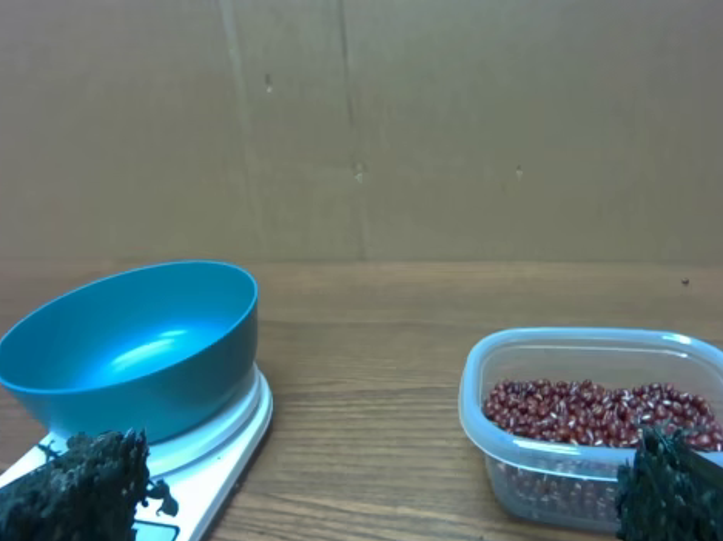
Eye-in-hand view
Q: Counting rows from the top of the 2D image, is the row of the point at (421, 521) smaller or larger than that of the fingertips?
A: Larger.
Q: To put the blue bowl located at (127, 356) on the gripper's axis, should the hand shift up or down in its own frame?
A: Down.
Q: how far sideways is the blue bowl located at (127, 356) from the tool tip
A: 21.3 centimeters left.
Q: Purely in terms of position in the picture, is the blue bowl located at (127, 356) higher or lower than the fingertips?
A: Higher.
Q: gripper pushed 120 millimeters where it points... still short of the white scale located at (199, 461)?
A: Yep.
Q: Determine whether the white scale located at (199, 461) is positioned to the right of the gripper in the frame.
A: Nope.
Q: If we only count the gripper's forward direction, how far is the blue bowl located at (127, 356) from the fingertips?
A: 26.0 centimeters.
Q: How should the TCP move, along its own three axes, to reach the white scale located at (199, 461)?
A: 12.3 centimeters left; 16.8 centimeters down; 16.6 centimeters forward.
